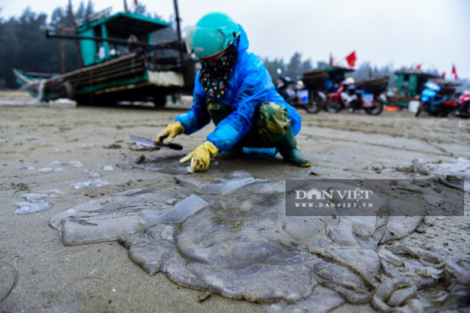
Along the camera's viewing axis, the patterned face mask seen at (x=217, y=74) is 6.5 feet out.
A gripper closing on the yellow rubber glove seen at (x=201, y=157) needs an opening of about 0.3 feet.
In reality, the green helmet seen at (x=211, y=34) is 0.6 feet wide.
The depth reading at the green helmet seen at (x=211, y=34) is 5.9 feet.
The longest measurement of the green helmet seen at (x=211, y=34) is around 0.9 feet.
